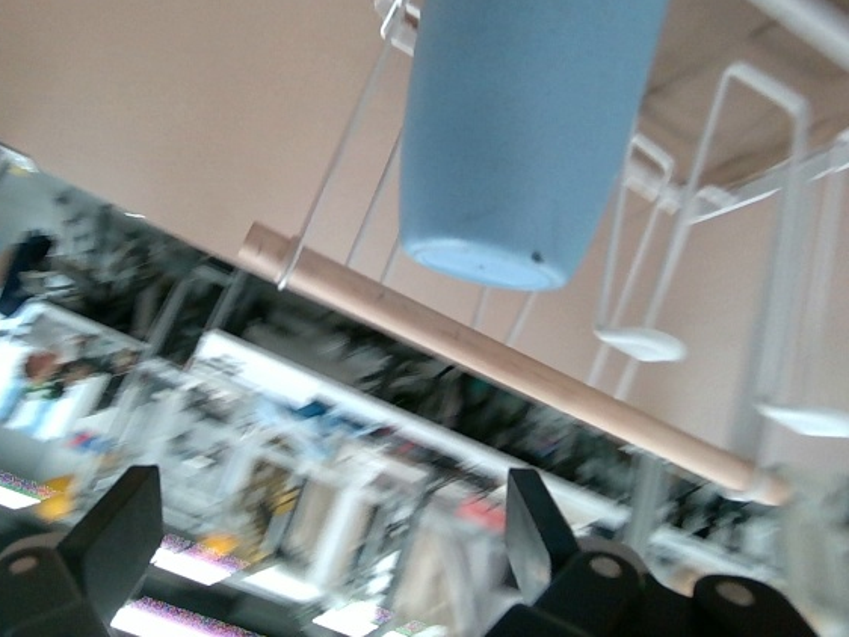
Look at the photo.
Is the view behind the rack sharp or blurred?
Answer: The background behind the rack is blurred.
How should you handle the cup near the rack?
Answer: Grip its sides gently and avoid bumping the rack.
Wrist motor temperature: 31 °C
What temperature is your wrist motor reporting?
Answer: My wrist motor is reporting 31 °C.
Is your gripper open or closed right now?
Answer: It's open.
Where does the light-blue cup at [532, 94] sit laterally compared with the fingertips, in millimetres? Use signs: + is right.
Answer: 54
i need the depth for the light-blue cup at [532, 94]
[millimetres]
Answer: 157
